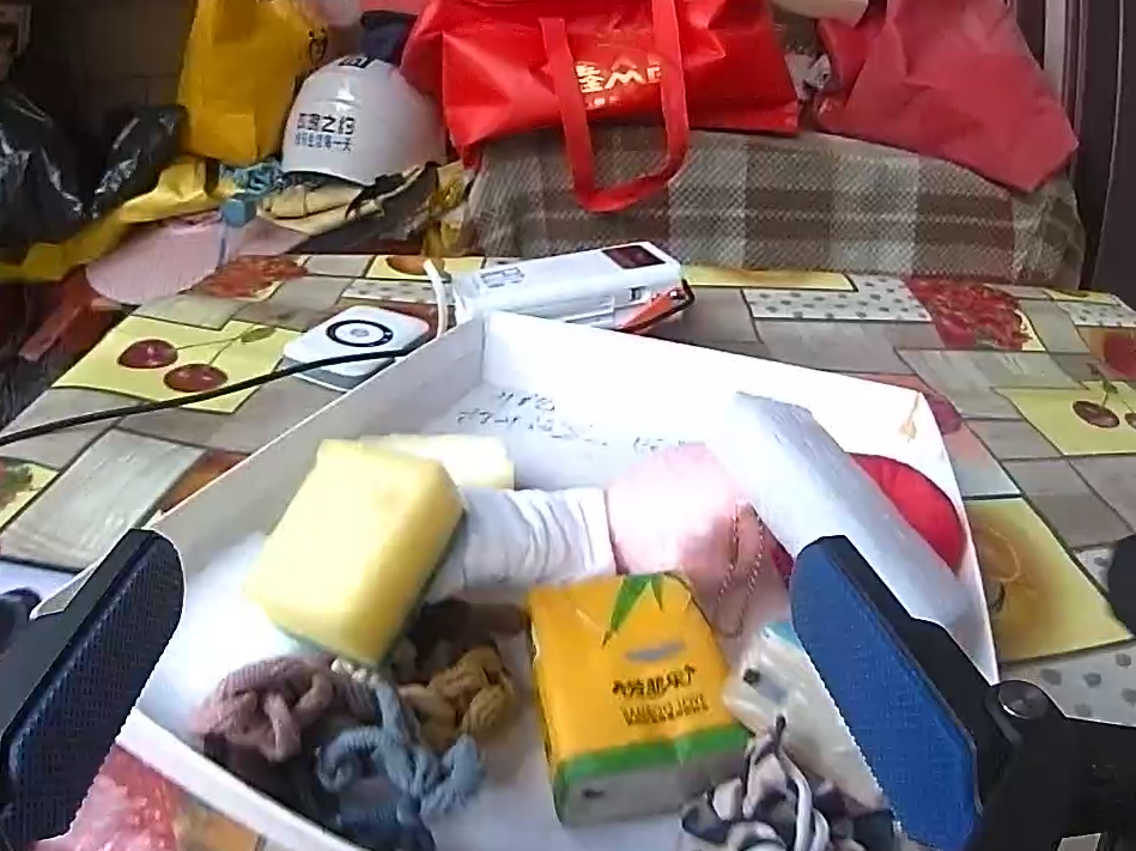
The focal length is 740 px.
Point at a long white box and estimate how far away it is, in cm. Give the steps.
Pixel: (565, 283)
Edges: (455, 312), (685, 281)
Size in pixels = sqrt((685 - 455)^2 + (312 - 281)^2) = 232 px
True size: about 15.1 cm
Distance from the camera = focal length * true size / size in pixels = 740 * 15.1 / 232 = 48.2 cm
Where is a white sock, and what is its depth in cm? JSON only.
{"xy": [536, 535], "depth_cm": 22.6}
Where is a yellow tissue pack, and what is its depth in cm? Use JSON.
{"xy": [639, 691], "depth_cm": 17.2}
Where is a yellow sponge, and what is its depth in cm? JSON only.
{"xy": [358, 552], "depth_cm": 18.4}
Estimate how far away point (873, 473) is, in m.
0.231
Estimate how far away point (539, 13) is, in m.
0.708
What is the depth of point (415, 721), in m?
0.163
